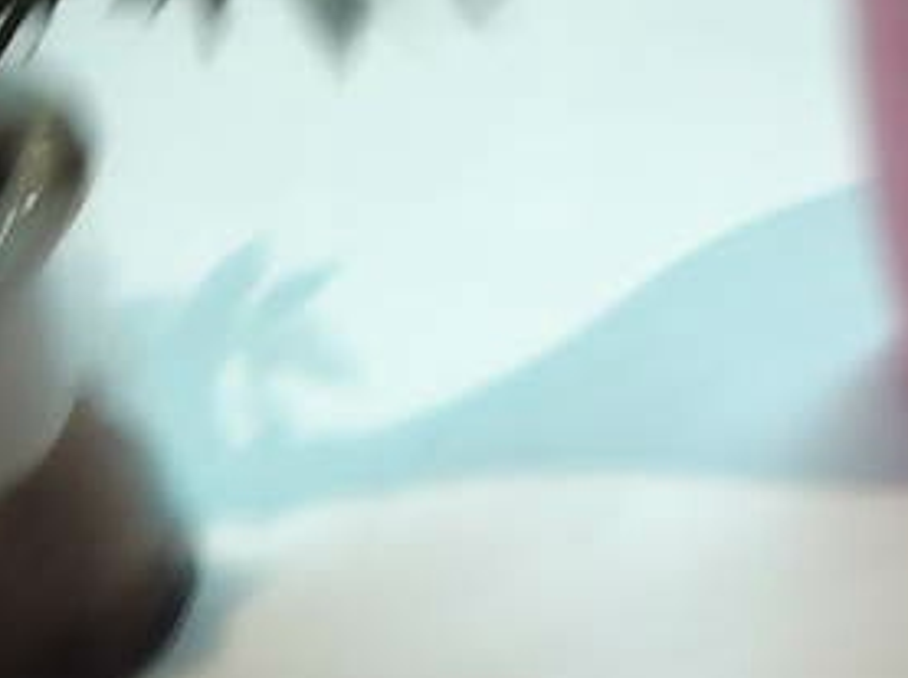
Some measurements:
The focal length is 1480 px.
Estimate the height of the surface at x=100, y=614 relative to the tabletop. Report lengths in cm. About 2 centimetres
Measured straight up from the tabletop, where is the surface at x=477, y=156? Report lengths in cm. About 0 centimetres
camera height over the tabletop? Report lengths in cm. About 30 centimetres
